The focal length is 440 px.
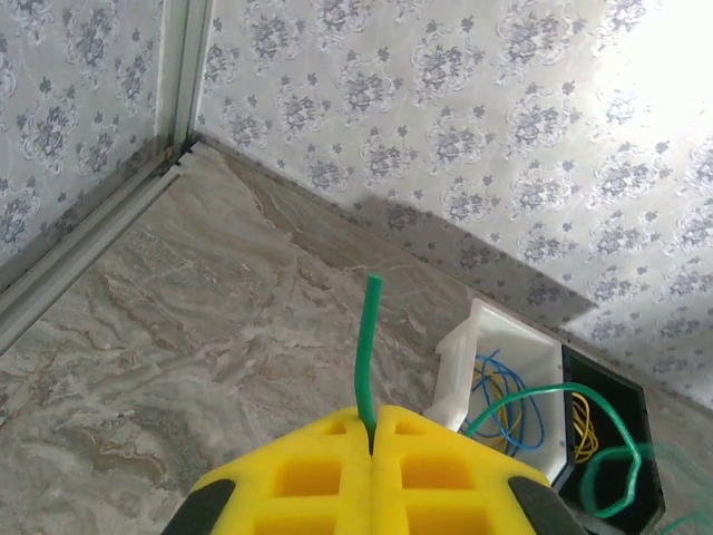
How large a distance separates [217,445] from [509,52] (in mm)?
448

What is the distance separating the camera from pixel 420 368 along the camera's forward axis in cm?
50.5

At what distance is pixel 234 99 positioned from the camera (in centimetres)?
53.3

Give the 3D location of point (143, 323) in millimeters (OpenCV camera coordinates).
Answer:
(-205, 52, 406)

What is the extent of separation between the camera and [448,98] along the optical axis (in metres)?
0.46

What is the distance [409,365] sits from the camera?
0.50 meters

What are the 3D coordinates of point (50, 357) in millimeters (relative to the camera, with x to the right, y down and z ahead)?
(-259, 74, 360)

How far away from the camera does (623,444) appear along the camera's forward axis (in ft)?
1.63

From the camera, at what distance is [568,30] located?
390 millimetres

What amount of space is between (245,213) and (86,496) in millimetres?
321

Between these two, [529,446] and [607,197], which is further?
[607,197]

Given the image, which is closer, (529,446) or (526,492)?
(526,492)

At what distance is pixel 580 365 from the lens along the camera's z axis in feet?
1.67

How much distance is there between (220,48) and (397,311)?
367 mm

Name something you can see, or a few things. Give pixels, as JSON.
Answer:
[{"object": "green cable", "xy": [361, 346]}]

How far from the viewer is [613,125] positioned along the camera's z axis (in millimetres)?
436

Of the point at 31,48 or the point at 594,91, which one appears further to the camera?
the point at 594,91

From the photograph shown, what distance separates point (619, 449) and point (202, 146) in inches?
24.69
